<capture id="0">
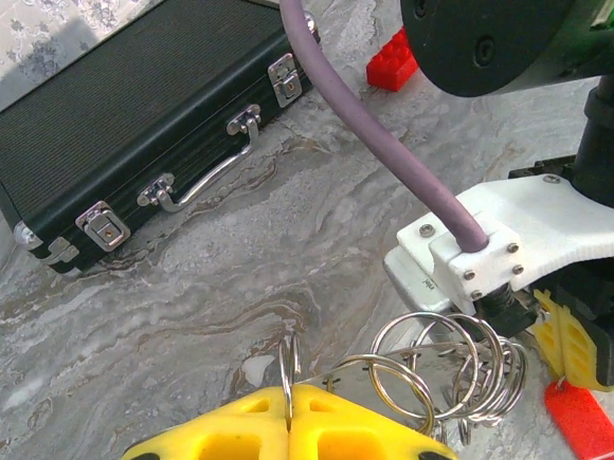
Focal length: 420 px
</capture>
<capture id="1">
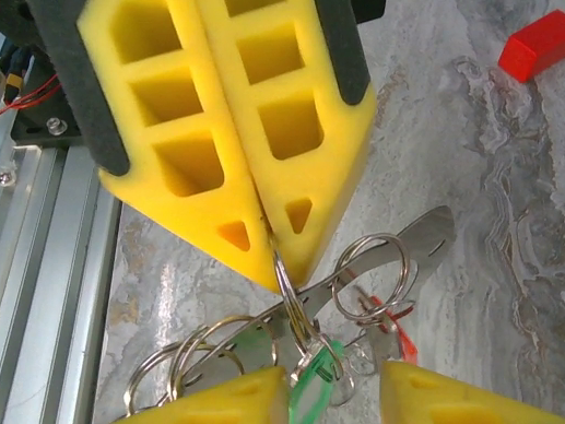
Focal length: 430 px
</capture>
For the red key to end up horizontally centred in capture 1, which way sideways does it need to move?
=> left
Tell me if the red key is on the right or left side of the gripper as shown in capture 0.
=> right
